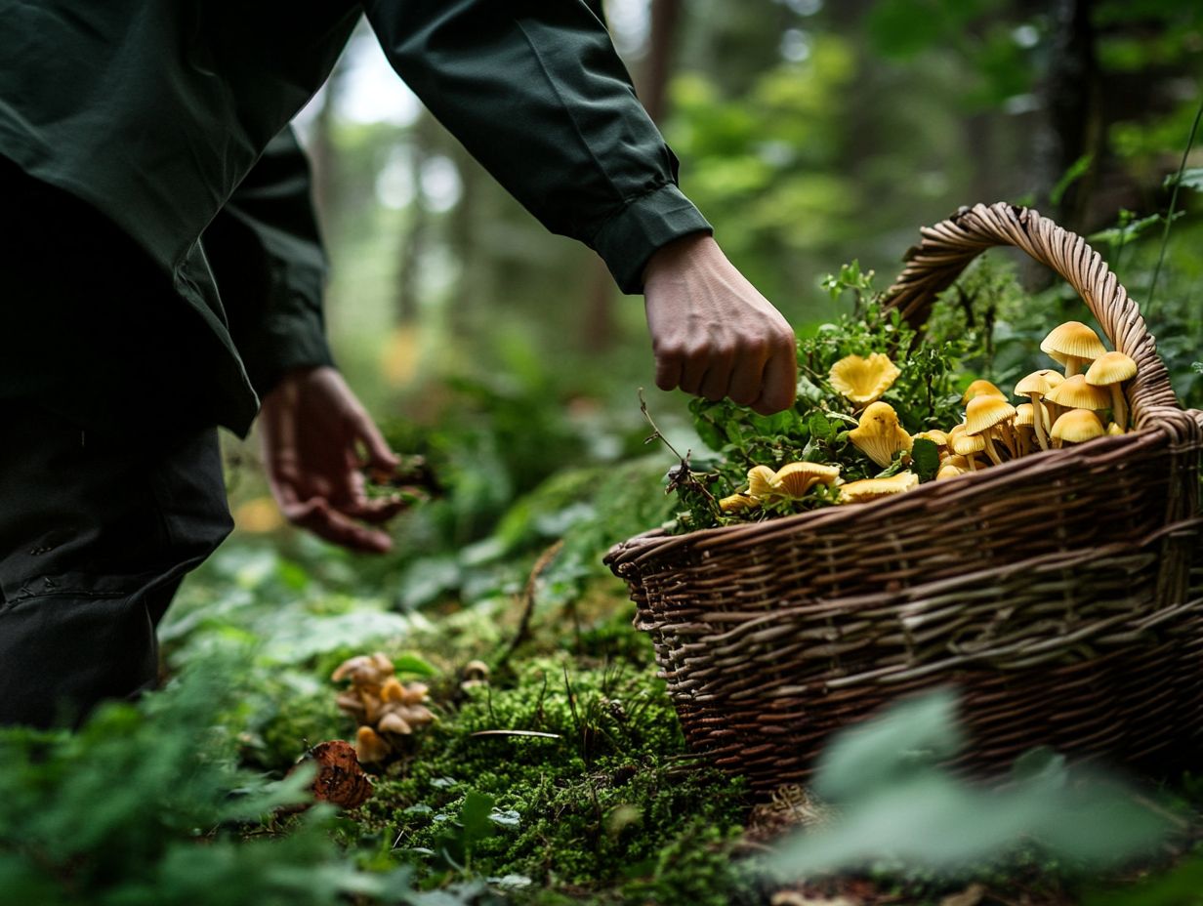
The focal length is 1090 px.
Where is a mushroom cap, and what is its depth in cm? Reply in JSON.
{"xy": [877, 487], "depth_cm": 94.6}
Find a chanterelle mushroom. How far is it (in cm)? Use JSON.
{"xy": [1113, 381], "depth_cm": 93.0}
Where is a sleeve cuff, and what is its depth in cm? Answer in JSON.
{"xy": [644, 233], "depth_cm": 93.5}
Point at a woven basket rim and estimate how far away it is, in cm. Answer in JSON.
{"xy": [892, 501], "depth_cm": 85.3}
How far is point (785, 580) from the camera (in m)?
0.885
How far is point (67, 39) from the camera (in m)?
1.002
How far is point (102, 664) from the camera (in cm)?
105.6
